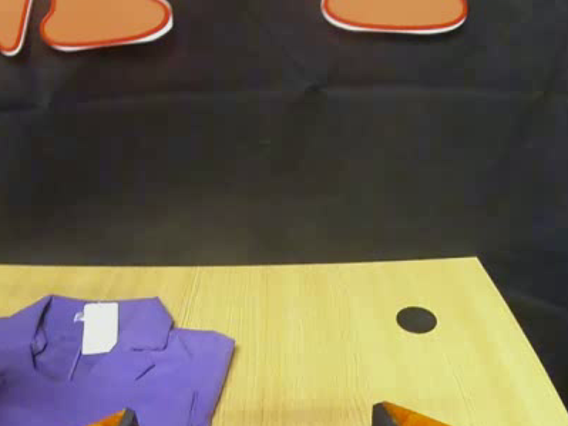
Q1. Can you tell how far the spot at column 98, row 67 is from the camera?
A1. Somewhere near 44.8cm.

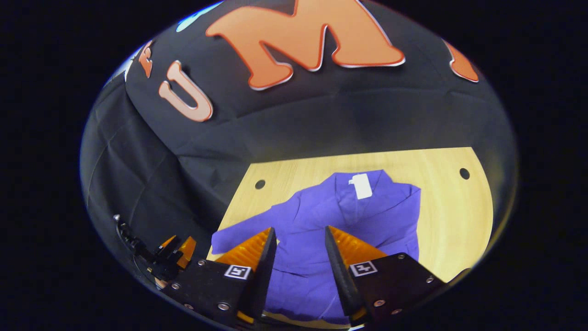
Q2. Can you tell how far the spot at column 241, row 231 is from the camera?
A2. Somewhere near 48.1cm.

